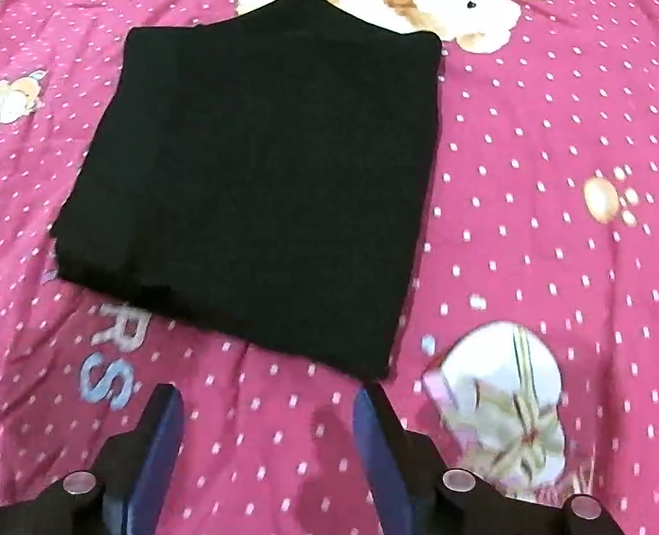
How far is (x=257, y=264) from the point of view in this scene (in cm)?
21.8

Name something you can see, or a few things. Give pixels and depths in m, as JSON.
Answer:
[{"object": "pants", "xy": [261, 182], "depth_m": 0.228}]

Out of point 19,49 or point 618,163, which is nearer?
point 618,163

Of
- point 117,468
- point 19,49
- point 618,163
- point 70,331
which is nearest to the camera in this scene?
point 117,468

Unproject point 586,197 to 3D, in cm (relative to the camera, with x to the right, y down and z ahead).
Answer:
(14.2, -3.9, 21.4)

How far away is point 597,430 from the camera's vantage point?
0.188 metres

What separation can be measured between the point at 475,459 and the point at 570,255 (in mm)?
113

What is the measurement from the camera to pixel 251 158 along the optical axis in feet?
0.762

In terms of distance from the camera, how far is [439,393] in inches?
8.00

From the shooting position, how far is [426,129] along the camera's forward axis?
8.99 inches

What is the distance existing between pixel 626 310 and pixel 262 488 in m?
0.207

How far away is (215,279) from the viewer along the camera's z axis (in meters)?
0.217

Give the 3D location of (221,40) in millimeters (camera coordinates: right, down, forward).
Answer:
(-67, -151, 262)

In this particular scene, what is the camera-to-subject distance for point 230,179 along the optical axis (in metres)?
0.230

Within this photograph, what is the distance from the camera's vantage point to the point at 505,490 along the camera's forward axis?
0.611ft

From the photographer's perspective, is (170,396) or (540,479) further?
(540,479)

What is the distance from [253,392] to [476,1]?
0.291 m

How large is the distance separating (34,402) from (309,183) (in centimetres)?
21.1
